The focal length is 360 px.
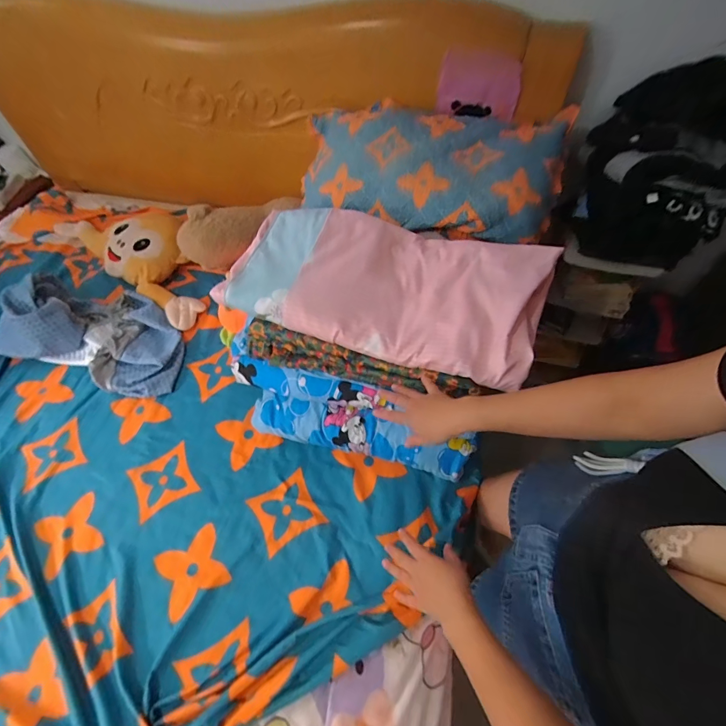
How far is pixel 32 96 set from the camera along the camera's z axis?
47.22 inches

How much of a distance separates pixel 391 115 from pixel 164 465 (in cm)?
100.1

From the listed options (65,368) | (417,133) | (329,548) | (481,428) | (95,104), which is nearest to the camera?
(481,428)

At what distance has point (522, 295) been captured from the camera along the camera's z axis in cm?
64.6

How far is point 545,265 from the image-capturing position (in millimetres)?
656

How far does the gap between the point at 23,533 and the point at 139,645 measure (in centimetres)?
39.7

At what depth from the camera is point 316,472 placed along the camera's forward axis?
0.854 m

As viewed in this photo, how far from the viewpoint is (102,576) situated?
2.497ft

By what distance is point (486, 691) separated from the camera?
0.352 metres

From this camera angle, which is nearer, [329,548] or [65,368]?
[329,548]

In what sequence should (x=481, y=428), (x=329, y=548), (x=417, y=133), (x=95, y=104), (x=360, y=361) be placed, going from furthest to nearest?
(x=95, y=104) → (x=417, y=133) → (x=329, y=548) → (x=360, y=361) → (x=481, y=428)

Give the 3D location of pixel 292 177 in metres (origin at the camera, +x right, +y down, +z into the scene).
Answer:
(-0.254, -0.671, 1.311)

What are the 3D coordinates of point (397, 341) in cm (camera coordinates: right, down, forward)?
(6.2, -3.9, 64.9)

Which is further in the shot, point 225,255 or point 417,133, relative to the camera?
point 225,255

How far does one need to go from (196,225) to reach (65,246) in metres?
0.673

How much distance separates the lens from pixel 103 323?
3.549ft

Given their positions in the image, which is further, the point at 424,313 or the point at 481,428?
the point at 424,313

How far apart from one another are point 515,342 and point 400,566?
40.1cm

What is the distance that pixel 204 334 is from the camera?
3.534 ft

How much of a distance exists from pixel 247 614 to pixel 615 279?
1.310 metres

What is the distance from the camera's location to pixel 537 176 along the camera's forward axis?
2.786 ft

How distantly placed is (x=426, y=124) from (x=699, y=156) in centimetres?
63.0

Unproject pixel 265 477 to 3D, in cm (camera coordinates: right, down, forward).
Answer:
(-23.2, 27.2, 85.0)
